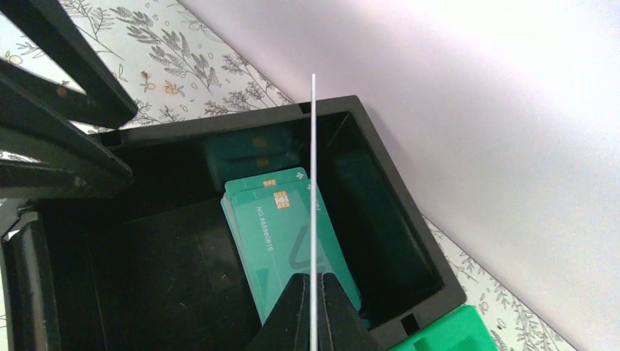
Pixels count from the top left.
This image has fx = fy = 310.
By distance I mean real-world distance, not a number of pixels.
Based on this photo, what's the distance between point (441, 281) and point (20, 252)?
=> 18 cm.
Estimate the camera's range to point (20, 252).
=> 13 cm.
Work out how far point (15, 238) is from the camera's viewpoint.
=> 13 cm.
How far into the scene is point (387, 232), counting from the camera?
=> 17 cm.
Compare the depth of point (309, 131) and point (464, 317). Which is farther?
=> Point (309, 131).
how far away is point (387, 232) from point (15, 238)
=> 17 cm.
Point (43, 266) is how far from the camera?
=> 13 cm.
